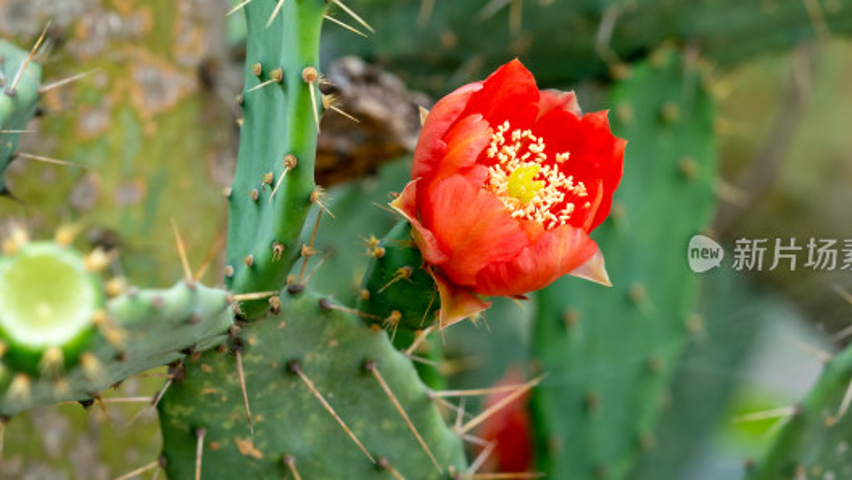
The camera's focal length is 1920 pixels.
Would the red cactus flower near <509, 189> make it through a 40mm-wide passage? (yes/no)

No.

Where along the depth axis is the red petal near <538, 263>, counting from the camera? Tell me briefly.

409mm.

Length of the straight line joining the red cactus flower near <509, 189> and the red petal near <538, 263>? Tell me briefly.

19mm or so.

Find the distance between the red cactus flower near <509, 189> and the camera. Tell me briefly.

About 418mm.

